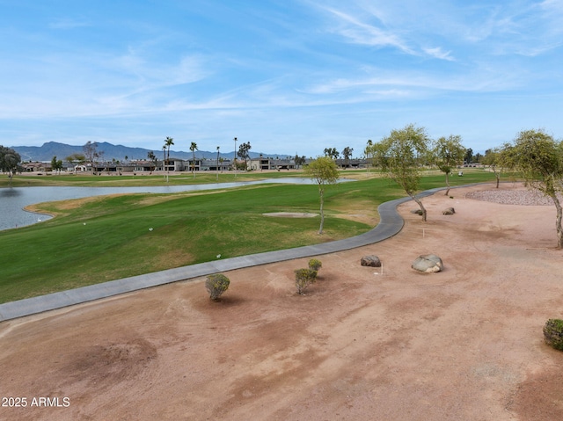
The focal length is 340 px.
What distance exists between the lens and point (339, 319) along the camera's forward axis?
573 inches

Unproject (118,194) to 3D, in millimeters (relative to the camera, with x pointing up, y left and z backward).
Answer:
(3317, 34183, -71688)

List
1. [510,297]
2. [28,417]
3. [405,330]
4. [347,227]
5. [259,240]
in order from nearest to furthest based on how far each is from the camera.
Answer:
[28,417]
[405,330]
[510,297]
[259,240]
[347,227]

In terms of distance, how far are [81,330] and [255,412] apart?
29.1 ft

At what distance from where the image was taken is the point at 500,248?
25578 mm

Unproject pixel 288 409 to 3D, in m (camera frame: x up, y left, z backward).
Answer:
(-5.36, -0.20, -9.22)

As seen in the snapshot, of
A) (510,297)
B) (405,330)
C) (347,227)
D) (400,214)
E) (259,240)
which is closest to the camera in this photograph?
(405,330)

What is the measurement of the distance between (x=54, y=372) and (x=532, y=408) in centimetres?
1413

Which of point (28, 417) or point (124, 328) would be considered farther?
point (124, 328)

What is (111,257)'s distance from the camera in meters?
24.3

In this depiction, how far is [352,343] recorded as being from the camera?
1256 centimetres

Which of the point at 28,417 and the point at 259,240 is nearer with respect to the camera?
the point at 28,417

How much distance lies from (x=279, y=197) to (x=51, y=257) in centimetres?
3944

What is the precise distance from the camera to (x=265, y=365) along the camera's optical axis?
11.2m

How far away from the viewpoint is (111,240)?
28.9 metres

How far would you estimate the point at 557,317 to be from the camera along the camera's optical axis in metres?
14.2

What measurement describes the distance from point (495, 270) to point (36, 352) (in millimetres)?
23213

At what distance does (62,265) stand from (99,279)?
5.10 metres

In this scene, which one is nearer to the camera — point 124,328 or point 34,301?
point 124,328

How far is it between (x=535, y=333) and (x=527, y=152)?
16.3m

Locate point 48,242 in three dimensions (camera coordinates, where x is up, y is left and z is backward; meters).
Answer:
(-2.71, 19.94, -29.33)

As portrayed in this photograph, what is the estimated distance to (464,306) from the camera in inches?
613

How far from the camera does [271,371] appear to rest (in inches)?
429
